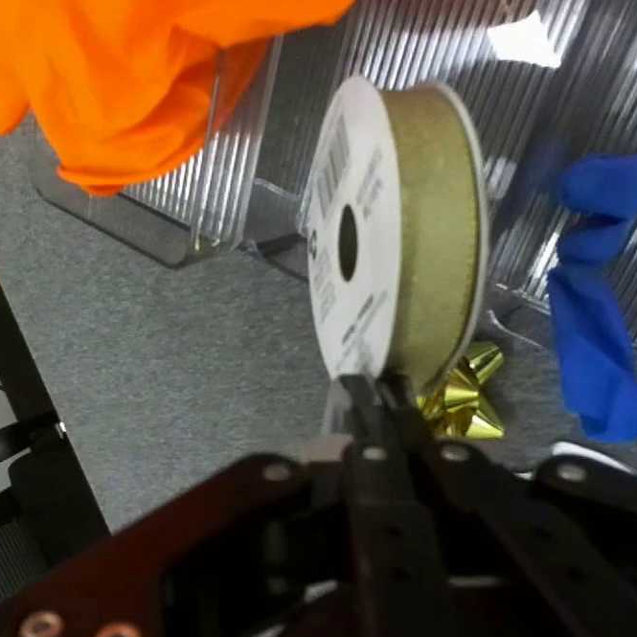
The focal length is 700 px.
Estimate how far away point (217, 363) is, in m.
0.376
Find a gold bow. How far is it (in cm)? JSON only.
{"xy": [461, 413], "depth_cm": 28.1}
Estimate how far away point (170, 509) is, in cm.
11.0
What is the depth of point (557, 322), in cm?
22.6
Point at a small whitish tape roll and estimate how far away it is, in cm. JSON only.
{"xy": [397, 223], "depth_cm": 14.9}
